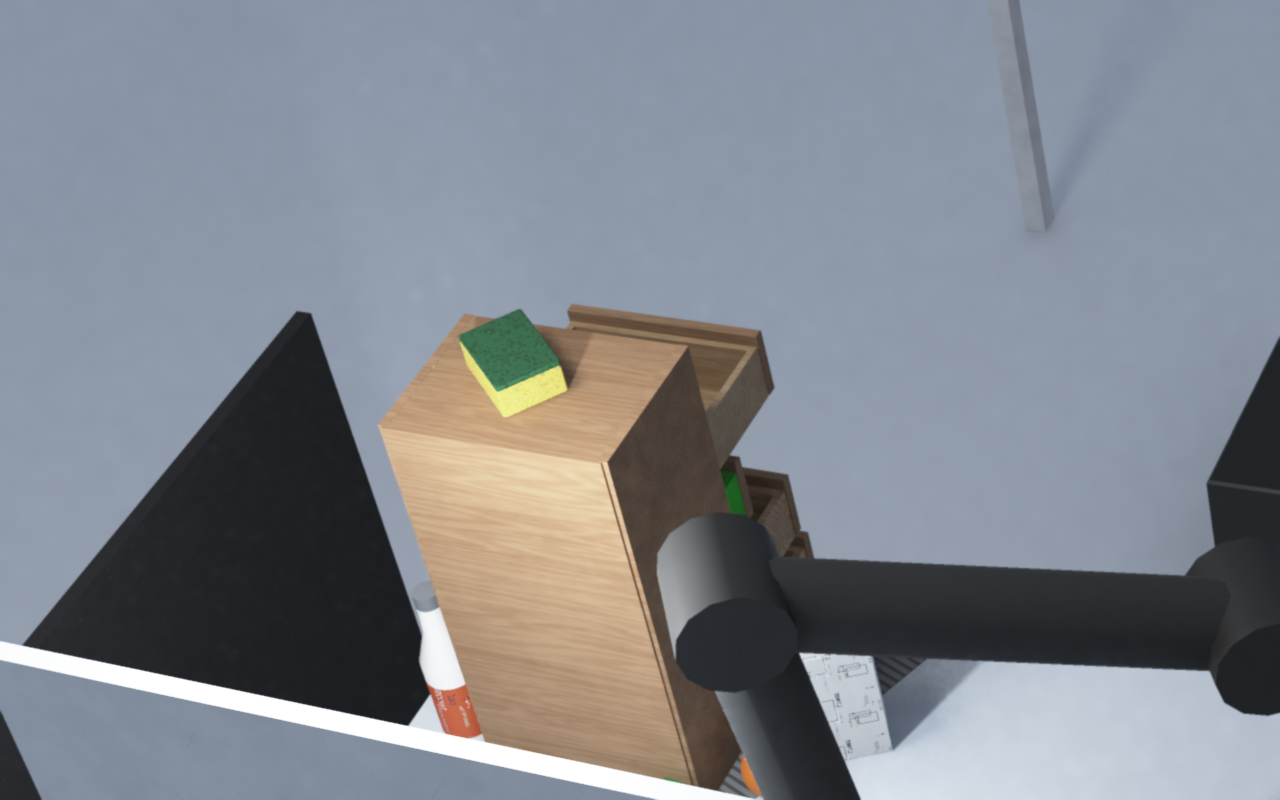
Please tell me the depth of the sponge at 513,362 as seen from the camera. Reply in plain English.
It's roughly 3.16 metres from the lens.

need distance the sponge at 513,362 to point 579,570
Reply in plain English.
Looks like 0.22 metres.

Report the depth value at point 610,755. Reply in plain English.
Roughly 3.37 metres from the viewpoint.

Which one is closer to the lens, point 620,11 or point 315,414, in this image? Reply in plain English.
That would be point 315,414.

